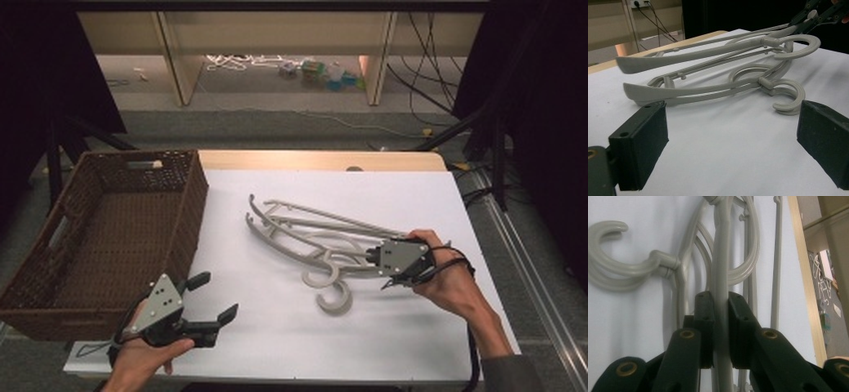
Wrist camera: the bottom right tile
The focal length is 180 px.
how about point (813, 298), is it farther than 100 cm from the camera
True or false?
false
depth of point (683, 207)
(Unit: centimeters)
Looks like 22.8 cm.
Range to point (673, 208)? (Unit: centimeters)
Approximately 21.8 cm.
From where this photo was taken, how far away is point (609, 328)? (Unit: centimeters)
Point (609, 328) sits about 14.8 cm away.
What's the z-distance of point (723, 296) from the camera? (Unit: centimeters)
Estimated at 9.6 cm.
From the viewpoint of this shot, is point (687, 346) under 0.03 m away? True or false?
false
